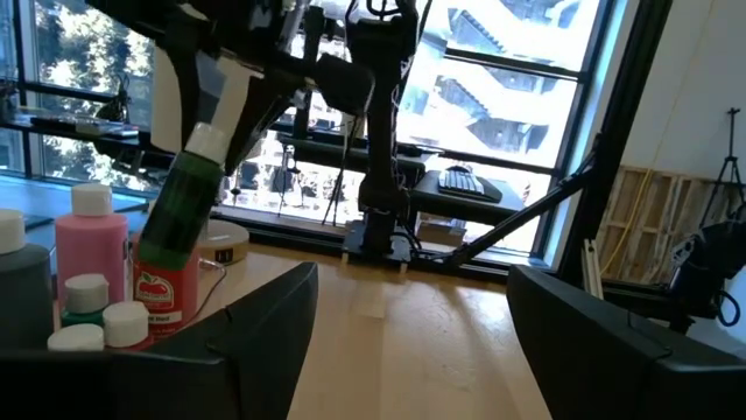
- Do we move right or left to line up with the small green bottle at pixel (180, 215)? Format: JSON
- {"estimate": "left"}
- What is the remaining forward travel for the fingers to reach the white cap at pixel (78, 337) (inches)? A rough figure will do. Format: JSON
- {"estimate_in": 4}
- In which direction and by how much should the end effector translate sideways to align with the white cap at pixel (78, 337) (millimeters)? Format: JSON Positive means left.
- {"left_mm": 195}
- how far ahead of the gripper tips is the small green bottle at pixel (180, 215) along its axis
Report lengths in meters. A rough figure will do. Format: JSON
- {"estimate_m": 0.13}
